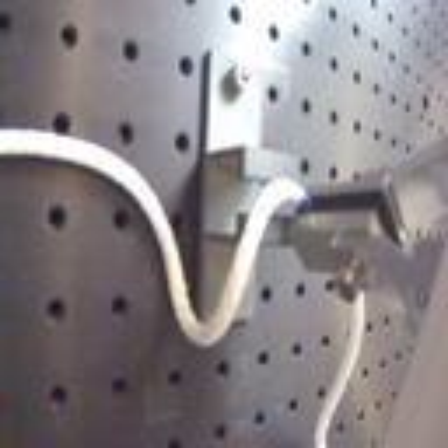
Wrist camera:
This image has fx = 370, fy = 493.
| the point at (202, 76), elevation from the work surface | 0cm |
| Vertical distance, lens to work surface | 13cm |
